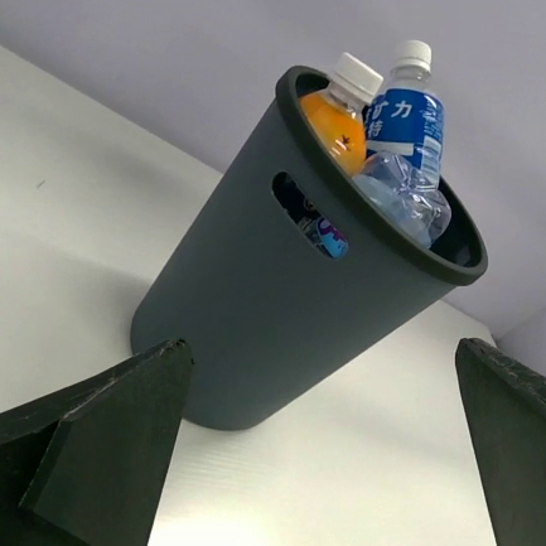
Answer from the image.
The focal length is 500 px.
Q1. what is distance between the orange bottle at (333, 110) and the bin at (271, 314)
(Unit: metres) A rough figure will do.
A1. approx. 0.14 metres

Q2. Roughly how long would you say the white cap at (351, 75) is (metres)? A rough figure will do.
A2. approx. 0.03 metres

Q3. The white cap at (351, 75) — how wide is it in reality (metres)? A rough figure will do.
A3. approx. 0.02 metres

